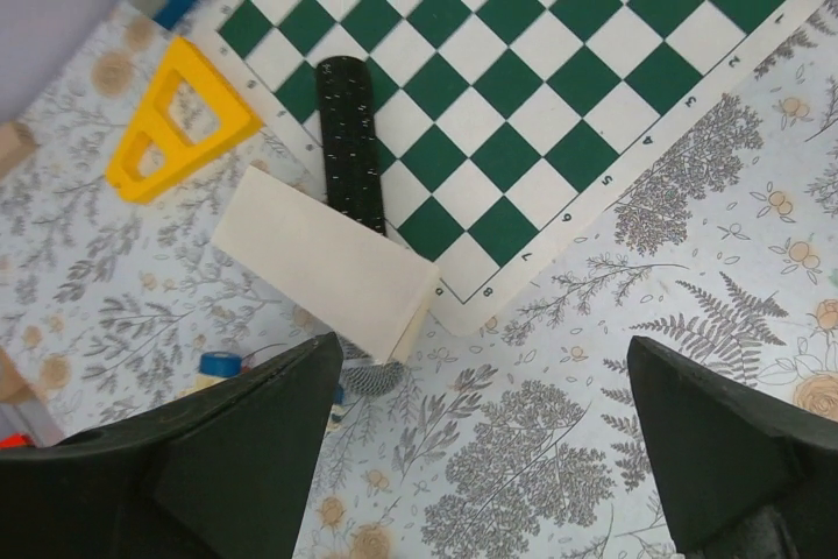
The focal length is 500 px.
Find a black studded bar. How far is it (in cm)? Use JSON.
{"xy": [349, 140], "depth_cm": 33.8}
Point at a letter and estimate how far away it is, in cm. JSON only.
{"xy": [322, 262], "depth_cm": 32.6}
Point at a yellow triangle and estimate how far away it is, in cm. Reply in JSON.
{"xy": [171, 117], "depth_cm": 40.0}
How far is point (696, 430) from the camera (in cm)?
10.0
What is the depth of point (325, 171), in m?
0.346
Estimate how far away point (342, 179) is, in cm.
33.7
